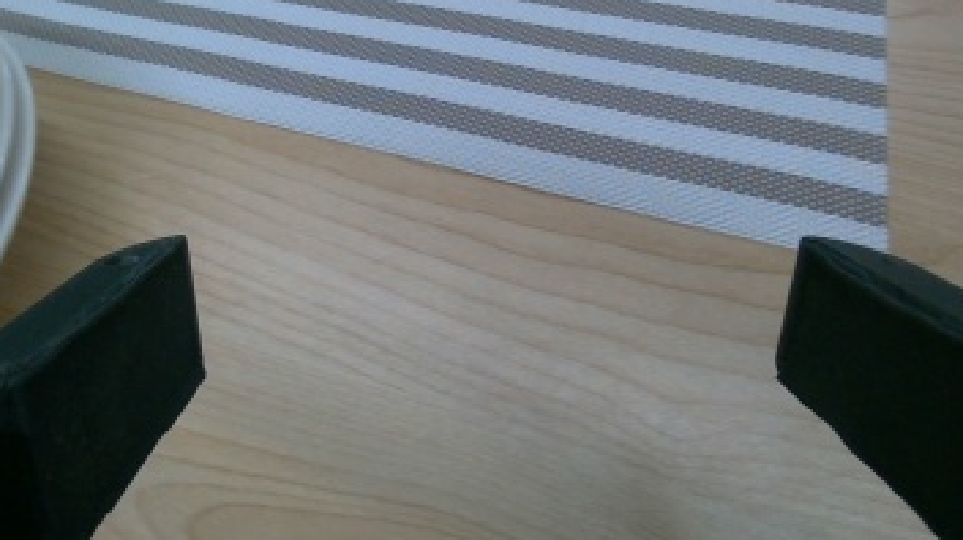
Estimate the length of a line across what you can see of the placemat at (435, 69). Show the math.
Real span ≈ 29.7 cm
Edges: (47, 69), (885, 69)
Apparent span = 885 - 47 = 838 px
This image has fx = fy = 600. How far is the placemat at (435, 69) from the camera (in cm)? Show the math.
Depth = focal length × real span / apparent span = 600 × 29.7 / 838 = 21.3 cm
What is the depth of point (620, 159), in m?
0.18
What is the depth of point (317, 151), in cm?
19.2
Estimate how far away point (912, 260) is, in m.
0.15
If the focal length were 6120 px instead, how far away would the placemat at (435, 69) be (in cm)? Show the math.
Depth = focal length × real span / apparent span = 6120 × 29.7 / 838 = 216.9 cm
